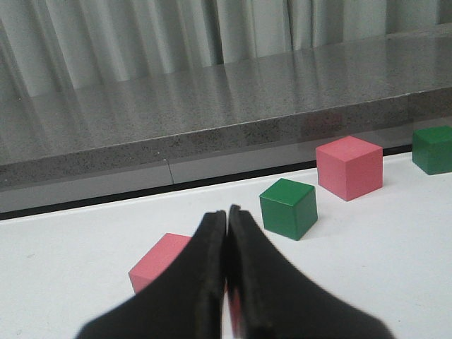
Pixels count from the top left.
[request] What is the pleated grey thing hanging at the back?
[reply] It looks like a curtain.
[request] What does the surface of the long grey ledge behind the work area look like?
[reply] It has a fine, speckled, stone-like texture.
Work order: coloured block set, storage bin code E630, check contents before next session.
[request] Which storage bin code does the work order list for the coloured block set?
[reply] The work order lists storage bin code E630.
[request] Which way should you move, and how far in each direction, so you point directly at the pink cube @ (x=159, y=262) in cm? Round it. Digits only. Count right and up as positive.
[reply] (-6, -13)
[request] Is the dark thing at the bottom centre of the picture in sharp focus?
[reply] No, it is blurry compared with the scene behind it.
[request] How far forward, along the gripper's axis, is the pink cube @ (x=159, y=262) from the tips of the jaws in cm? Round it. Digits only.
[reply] 17
